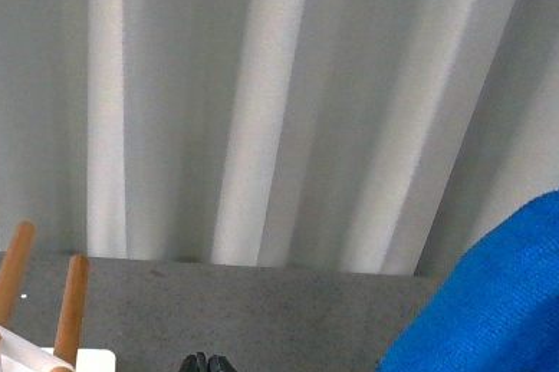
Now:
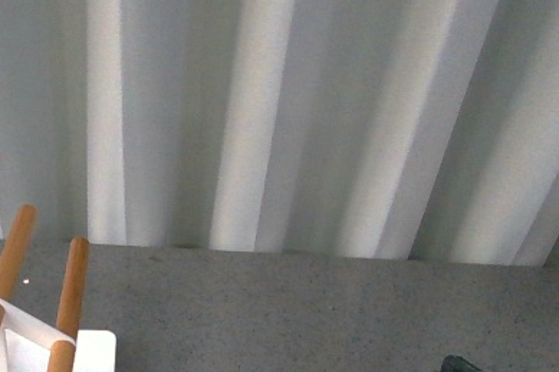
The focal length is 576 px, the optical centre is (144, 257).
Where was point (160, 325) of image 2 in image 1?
[161, 343]
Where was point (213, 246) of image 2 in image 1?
[215, 260]
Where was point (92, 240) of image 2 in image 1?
[92, 253]
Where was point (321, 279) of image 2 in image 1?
[325, 295]
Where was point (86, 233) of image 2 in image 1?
[86, 246]
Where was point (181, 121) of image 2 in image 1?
[184, 132]
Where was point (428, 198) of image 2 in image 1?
[436, 213]
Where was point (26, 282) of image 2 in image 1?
[24, 297]
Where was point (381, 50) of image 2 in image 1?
[390, 62]
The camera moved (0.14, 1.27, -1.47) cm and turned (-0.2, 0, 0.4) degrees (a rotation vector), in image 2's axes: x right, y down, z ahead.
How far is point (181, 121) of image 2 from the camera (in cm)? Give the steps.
Match in image 1: (184, 132)
Lens distortion: small
Corrected for the turn = (184, 132) rotated by (0.2, 0, -0.4) degrees = (183, 130)
Disparity in y = 130 - 121 = 9 px, too small to triangulate
Estimated depth ≈ 61.2 cm
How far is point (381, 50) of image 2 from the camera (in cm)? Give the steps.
Match in image 1: (390, 62)
Lens distortion: small
Corrected for the turn = (390, 62) rotated by (0.2, 0, -0.4) degrees = (389, 58)
Disparity in x = 389 - 381 = 8 px, too small to triangulate
Estimated depth ≈ 56.2 cm
